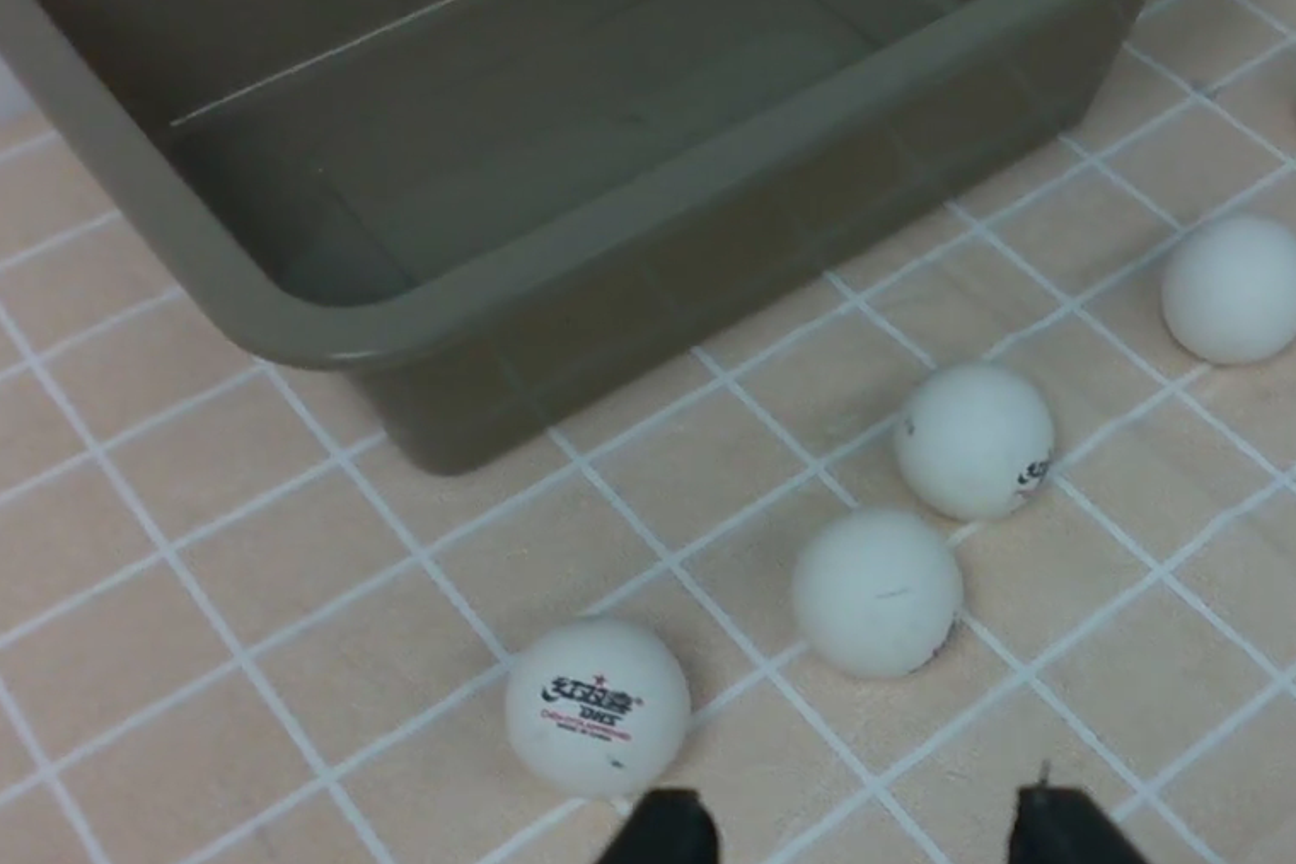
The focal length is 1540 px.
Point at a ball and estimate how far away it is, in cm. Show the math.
Position in the image: (592, 685)
Endpoints: (505, 708), (689, 708)
Span in pixels = 689 - 505 = 184 px
True span ≈ 3.8 cm
Depth = focal length · true span / span in pixels = 1540 · 3.8 / 184 = 31.8 cm
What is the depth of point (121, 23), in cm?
44.6
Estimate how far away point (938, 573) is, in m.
0.340
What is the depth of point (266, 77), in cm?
48.3
